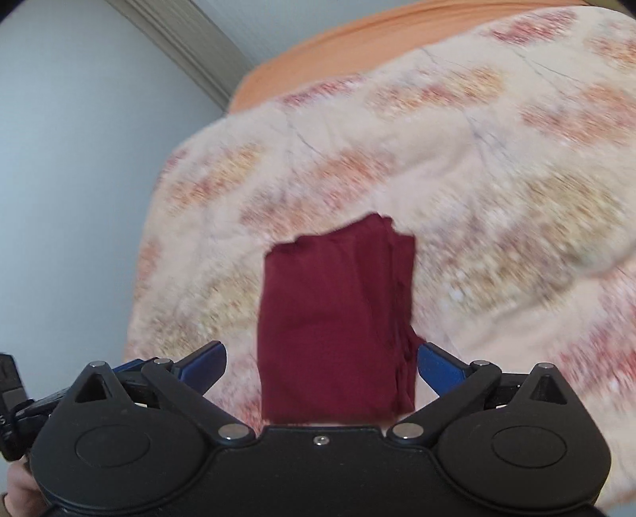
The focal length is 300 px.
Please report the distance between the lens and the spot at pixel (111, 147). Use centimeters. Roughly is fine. 134 centimeters.
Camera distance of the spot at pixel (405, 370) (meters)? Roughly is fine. 0.31 meters.
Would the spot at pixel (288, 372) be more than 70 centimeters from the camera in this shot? No.
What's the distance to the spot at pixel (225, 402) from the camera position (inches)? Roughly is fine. 16 inches.
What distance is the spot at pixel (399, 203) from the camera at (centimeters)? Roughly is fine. 42 centimeters.
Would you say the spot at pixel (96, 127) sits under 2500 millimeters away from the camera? Yes.
